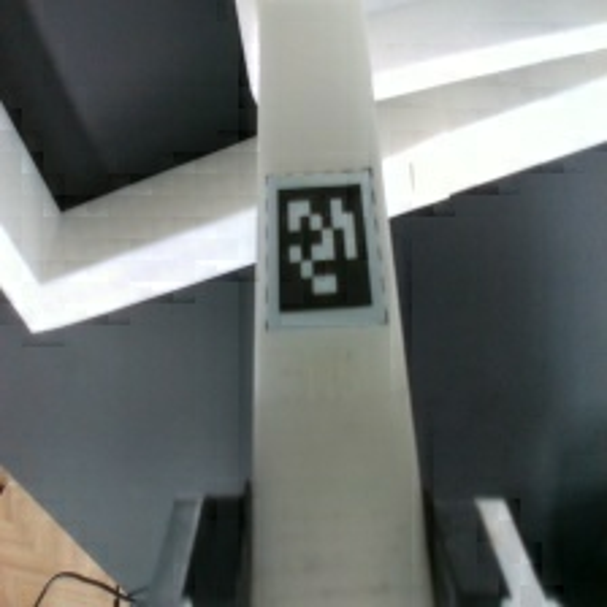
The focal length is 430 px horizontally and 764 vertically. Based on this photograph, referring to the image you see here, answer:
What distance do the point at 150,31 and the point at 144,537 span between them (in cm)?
32.5

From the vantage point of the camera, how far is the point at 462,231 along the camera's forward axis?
0.810 ft

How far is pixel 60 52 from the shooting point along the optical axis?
0.640 feet

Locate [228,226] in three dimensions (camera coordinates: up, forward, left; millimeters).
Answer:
(19, 202, 37)

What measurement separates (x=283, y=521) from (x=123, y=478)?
0.34 meters

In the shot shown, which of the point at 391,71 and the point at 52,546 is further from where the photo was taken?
the point at 52,546

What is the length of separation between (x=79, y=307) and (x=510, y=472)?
340mm

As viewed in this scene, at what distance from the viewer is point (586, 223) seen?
0.804ft

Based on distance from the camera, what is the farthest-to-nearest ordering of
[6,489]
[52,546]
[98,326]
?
[52,546]
[6,489]
[98,326]

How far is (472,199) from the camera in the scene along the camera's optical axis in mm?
236

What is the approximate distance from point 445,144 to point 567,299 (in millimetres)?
146

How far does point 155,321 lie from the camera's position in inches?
11.05

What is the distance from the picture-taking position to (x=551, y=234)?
0.25 metres

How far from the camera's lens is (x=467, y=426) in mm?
339

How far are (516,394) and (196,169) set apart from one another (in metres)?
0.25

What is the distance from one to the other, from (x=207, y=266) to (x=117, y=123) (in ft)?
0.20

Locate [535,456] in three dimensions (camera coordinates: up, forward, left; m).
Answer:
(-0.074, 0.360, -0.190)

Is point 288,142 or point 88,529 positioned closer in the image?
point 288,142

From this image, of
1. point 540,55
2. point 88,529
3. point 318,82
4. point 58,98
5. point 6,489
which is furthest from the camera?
point 6,489

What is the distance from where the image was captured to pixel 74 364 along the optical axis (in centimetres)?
30.0

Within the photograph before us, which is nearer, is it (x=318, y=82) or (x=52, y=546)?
(x=318, y=82)

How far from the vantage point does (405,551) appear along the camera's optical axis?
0.07 m

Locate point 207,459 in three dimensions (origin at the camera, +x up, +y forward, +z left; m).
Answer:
(-0.076, 0.360, 0.084)
